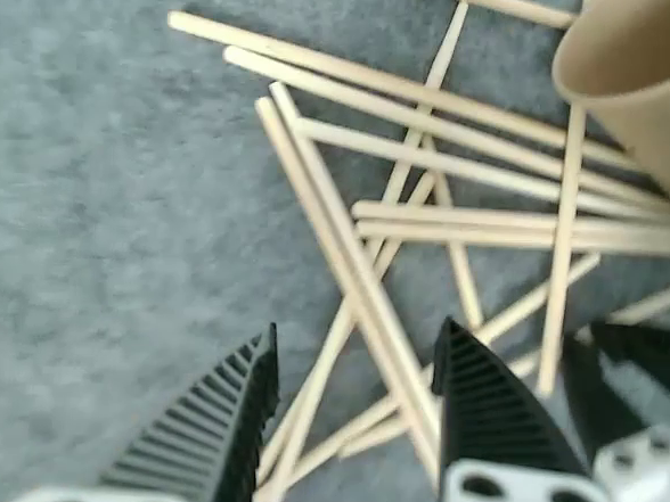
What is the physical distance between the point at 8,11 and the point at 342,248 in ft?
0.44

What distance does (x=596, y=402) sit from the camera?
17.5 cm

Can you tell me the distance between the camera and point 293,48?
17.1 centimetres

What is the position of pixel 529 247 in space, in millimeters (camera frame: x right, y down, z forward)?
(73, -1, 194)

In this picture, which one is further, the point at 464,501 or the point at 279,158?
the point at 279,158

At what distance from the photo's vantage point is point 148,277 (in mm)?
183

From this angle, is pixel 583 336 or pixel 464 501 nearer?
pixel 464 501

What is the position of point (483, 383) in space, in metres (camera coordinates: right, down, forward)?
(0.029, 0.026, 0.103)

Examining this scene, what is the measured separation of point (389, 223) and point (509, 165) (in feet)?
0.16

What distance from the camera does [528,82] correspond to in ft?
0.59

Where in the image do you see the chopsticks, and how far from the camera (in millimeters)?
(480, 227), 191 millimeters

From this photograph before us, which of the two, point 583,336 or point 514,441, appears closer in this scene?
point 514,441

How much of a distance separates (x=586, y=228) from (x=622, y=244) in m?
0.02

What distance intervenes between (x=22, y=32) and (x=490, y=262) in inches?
7.05

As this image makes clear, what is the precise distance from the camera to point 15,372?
0.18 metres

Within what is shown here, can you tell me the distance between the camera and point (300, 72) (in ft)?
0.57

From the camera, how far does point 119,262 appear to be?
18.1 centimetres

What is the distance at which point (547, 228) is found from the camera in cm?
19.3
